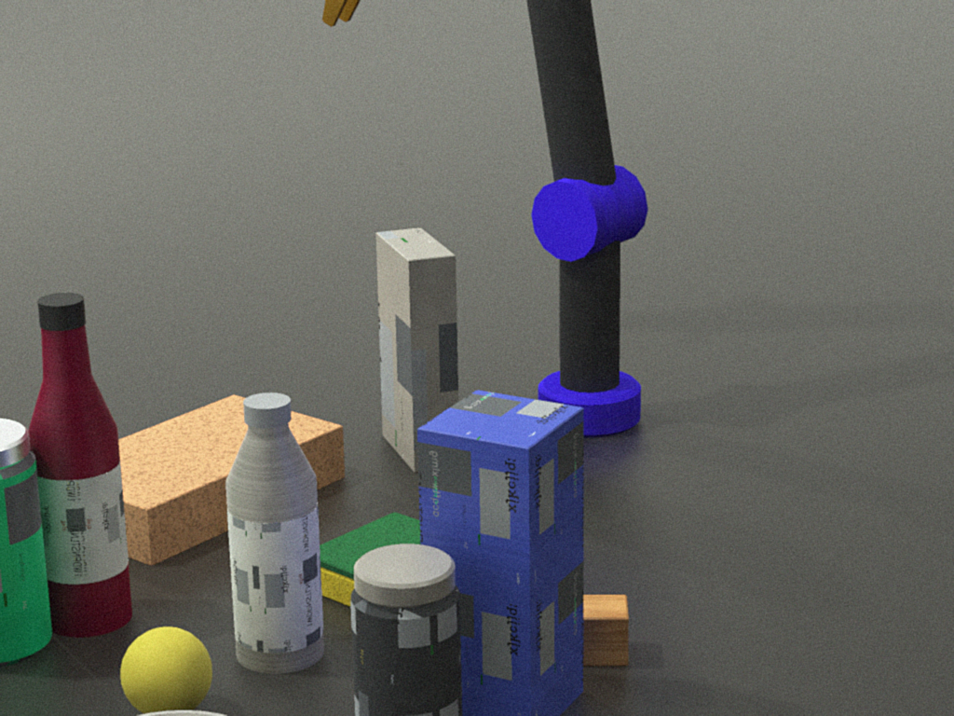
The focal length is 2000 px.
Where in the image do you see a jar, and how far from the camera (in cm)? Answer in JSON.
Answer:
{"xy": [406, 633], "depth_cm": 112.8}

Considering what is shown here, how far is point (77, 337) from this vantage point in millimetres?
1310

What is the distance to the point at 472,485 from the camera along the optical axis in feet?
3.858

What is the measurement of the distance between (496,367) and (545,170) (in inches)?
30.61

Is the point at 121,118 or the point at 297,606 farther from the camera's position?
the point at 121,118

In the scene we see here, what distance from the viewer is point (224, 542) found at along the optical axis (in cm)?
150.4

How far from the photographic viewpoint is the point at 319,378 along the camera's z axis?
185.0 cm

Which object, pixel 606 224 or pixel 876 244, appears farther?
pixel 876 244

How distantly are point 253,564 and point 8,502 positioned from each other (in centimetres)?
16.2

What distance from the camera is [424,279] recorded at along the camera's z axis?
1578 mm

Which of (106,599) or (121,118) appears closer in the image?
(106,599)

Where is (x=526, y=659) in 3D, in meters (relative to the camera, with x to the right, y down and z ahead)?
(0.030, 0.180, 1.195)

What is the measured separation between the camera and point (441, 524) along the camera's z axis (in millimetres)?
1195

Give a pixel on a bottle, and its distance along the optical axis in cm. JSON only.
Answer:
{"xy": [274, 543], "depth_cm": 127.5}

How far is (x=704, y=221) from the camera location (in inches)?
92.46

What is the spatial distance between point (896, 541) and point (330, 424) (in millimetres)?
454

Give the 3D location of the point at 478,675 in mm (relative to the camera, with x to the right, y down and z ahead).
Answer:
(1, 193, 1216)

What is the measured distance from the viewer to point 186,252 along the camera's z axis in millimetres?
2259

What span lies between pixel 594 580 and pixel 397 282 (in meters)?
0.318
